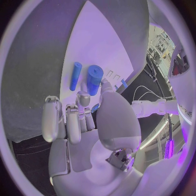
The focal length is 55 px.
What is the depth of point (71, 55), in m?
0.071
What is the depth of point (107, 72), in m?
0.157
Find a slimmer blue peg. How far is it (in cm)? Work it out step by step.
Pixel: (75, 75)
Opposite edges: (72, 91), (78, 62)
Apparent size = sqrt((78 - 72)**2 + (91 - 62)**2) = 30 px
Actual size ~ 4.9 cm
Depth = focal length * actual size / apparent size = 55 * 4.9 / 30 = 9.0 cm
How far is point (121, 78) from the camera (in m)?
0.264
